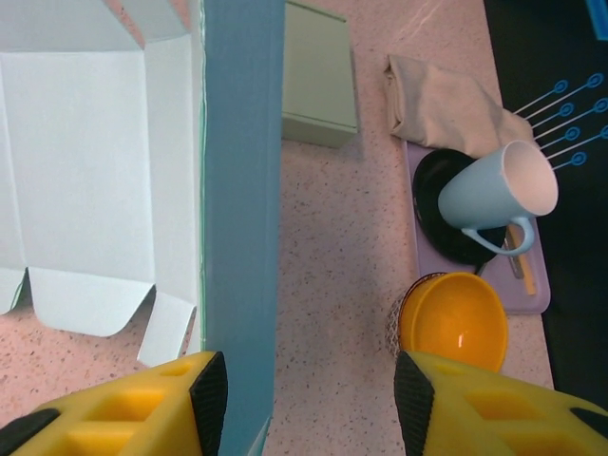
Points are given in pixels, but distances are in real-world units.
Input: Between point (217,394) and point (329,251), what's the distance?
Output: ~0.306 meters
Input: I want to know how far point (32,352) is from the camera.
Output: ~0.265 meters
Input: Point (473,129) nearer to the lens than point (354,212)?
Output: Nope
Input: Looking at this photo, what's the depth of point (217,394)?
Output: ~0.086 meters
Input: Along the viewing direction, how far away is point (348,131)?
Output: ~0.387 meters
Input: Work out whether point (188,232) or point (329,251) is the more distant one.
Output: Point (329,251)
